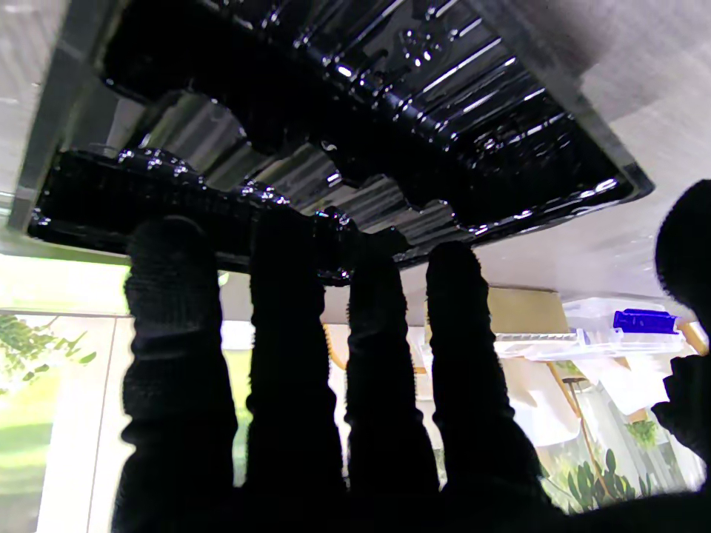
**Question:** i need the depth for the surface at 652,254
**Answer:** About 33.7 centimetres

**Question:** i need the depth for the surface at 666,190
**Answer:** About 21.6 centimetres

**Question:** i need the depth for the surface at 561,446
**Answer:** About 73.2 centimetres

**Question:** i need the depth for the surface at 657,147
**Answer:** About 17.4 centimetres

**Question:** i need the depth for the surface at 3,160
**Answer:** About 15.6 centimetres

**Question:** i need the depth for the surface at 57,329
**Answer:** About 46.6 centimetres

